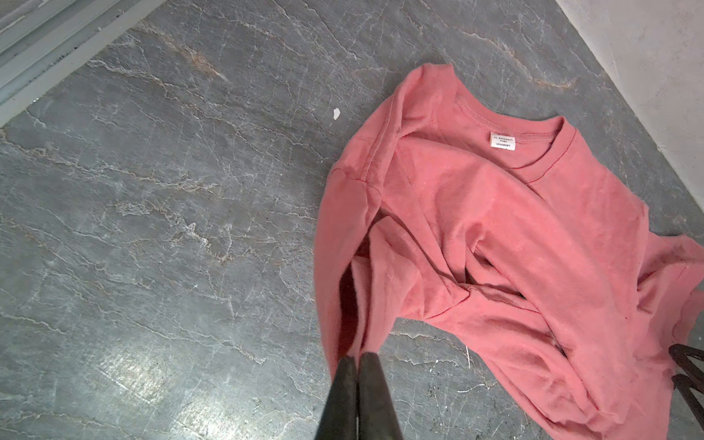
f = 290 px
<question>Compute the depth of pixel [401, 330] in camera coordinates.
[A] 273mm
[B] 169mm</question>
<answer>A</answer>
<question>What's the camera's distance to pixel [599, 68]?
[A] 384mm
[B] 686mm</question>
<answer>A</answer>
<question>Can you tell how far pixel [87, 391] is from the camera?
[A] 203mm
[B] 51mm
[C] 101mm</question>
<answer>A</answer>
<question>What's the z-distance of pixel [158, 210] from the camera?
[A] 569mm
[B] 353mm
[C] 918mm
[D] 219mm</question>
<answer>D</answer>
